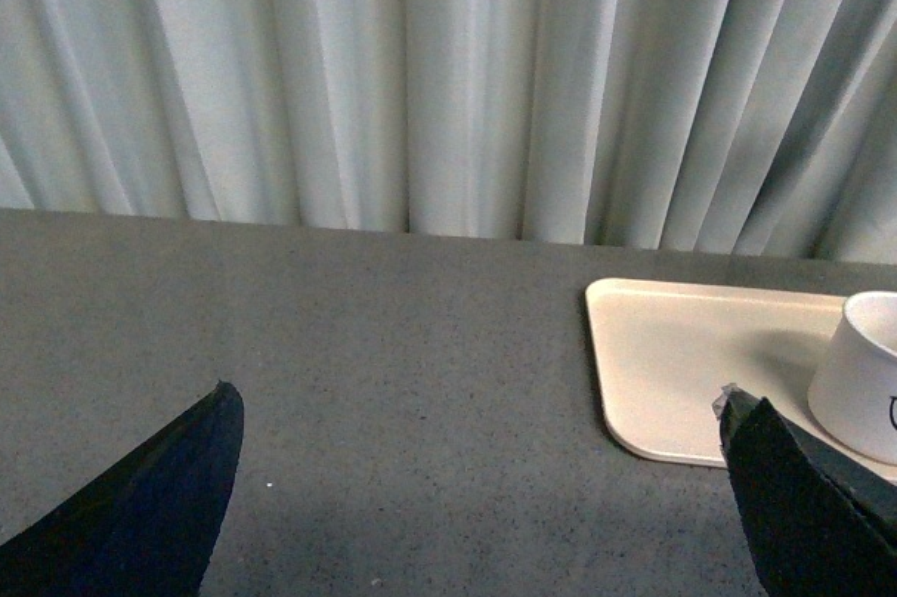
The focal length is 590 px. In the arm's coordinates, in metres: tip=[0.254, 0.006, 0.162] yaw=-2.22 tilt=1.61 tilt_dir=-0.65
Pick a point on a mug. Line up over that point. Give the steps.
Mug: pixel (868, 377)
Going straight down, the gripper lands: below the image
Offset right in the image ≈ 0.278 m
Offset up in the image ≈ 0.218 m
Image right, in the arm's axes = (cos(yaw), sin(yaw)) = (cos(-2.22), sin(-2.22)) = (-0.605, -0.797)
Image up, in the arm's axes = (-sin(yaw), cos(yaw)) = (0.797, -0.605)
Move = offset right × image right + offset up × image up = 0.278 × (-0.605, -0.797) + 0.218 × (0.797, -0.605) = (0.006, -0.353) m
New position = tip + move = (0.254, 0.006) + (0.006, -0.353) = (0.260, -0.347) m
Length of the move = √(0.006² + (-0.353)²) = 0.353 m
Lined up before the move (within 0.02 m)? 0.353 ≥ 0.02, so no
